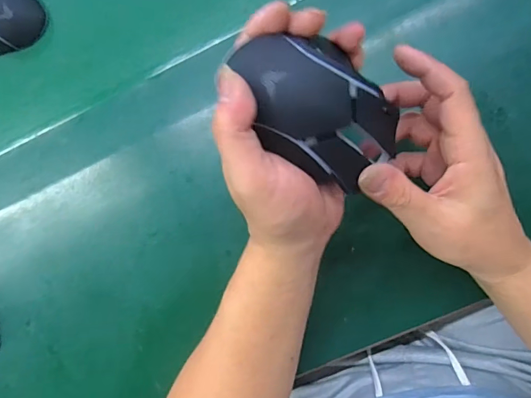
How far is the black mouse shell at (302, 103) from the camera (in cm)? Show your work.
Edge pixels: (228, 59), (359, 190)
Real size ≈ 10.7 cm
Size in pixels = √((359 − 228)² + (190 − 59)²) = 185 px
Focal length ≈ 420 px
Depth = focal length × real size ÷ size in pixels = 420 × 10.7 ÷ 185 = 24.3 cm
